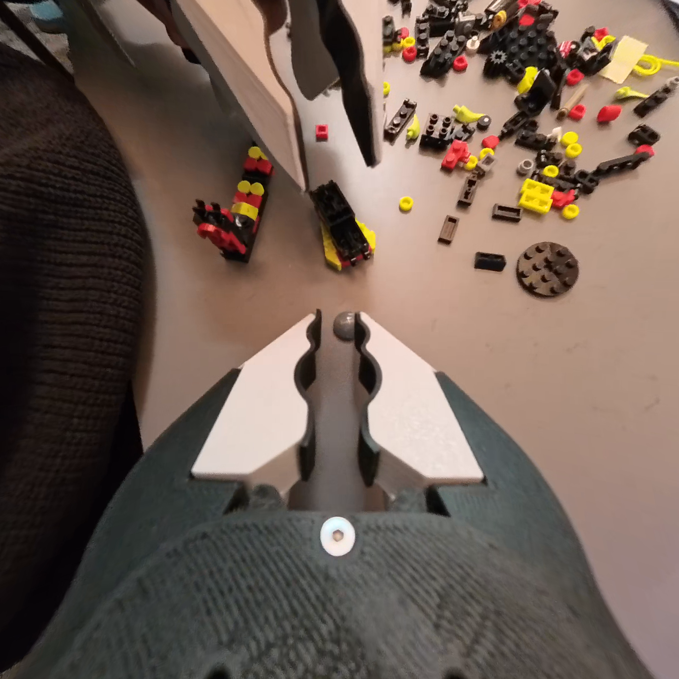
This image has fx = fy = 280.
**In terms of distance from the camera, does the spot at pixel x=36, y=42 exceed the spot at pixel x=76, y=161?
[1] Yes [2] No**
1

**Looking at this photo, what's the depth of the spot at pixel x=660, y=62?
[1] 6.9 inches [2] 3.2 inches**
1

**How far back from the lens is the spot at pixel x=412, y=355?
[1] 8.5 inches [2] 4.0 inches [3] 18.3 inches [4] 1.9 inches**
2

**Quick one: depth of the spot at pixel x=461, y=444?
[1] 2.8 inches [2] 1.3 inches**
1

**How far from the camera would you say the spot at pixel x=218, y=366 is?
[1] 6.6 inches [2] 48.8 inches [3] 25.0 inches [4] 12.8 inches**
1

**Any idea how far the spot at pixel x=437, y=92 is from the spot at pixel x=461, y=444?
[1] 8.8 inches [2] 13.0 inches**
1

